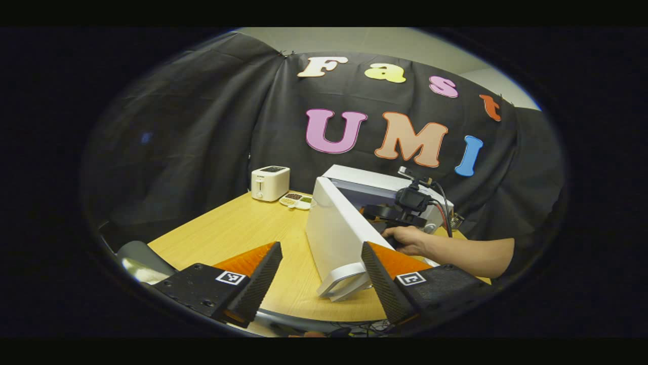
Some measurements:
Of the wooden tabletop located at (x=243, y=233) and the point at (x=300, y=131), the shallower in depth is the wooden tabletop located at (x=243, y=233).
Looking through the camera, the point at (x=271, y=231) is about 49.1 centimetres away.
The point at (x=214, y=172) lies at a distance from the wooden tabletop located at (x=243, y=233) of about 48.4 centimetres.
